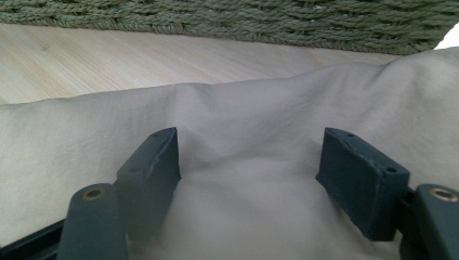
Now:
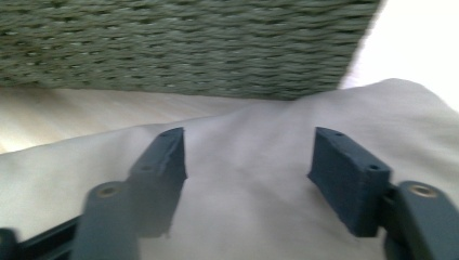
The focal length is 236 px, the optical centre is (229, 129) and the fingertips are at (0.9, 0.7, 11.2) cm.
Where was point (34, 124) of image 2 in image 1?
[40, 75]
